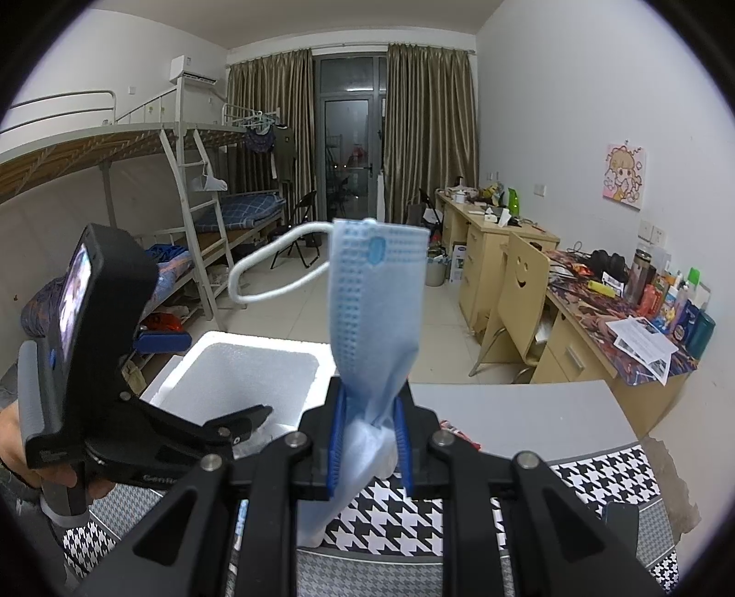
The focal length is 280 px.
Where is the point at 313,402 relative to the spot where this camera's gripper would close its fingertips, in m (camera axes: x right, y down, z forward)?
(-0.048, 0.039, 0.100)

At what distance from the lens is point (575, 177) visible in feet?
3.974

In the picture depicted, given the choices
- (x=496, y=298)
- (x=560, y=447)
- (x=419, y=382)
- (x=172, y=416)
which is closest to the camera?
(x=172, y=416)

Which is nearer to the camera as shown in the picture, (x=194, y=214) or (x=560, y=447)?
(x=560, y=447)

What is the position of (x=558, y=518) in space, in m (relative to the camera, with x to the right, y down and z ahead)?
(0.049, 0.052, 0.045)

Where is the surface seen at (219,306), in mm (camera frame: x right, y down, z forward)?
(-1259, -60, 2155)

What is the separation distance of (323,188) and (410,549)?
3925 millimetres

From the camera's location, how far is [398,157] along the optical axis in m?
3.117

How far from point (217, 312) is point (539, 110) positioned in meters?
2.814

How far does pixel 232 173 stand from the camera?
10.758ft

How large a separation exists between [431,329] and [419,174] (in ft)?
7.419

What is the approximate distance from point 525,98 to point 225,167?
371.4 centimetres

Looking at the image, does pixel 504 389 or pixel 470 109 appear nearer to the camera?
pixel 504 389

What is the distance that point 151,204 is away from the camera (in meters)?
2.028

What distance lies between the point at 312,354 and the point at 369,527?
21.4cm

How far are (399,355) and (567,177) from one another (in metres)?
1.946

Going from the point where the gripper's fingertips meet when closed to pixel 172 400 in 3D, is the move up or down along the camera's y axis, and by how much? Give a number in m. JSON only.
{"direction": "down", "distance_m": 0.050}

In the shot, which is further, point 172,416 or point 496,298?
point 496,298

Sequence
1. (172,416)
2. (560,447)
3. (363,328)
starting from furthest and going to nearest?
1. (560,447)
2. (172,416)
3. (363,328)

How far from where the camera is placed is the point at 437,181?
3.239 metres

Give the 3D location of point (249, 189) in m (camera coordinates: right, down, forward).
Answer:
(-1.638, -1.705, 3.392)

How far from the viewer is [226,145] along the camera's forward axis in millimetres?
2977

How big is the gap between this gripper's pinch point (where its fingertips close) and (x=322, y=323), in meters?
1.862

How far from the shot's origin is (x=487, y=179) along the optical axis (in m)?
2.774

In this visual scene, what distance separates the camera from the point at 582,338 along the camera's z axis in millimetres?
636

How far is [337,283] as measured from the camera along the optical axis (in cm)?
8.4

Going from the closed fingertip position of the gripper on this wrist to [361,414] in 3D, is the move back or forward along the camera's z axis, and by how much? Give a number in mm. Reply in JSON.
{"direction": "back", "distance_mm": 22}
